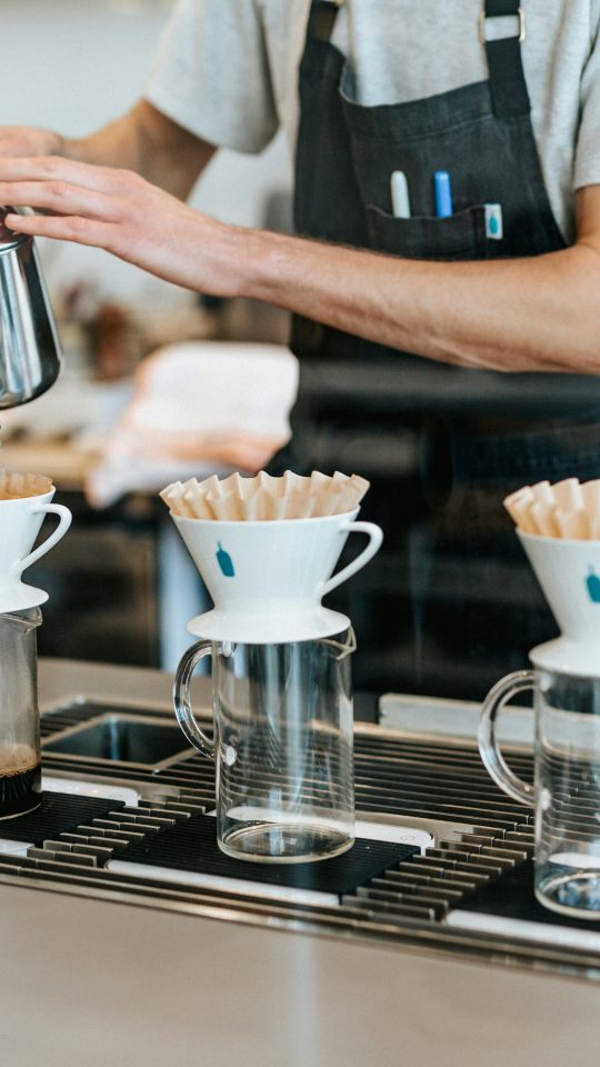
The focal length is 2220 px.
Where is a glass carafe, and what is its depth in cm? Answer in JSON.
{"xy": [277, 746], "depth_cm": 138.8}
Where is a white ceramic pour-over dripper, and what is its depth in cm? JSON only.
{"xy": [272, 575], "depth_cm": 134.9}
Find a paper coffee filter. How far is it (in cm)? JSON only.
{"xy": [265, 497], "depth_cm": 135.0}
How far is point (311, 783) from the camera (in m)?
1.391
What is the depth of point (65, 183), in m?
1.838
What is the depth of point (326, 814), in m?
1.399
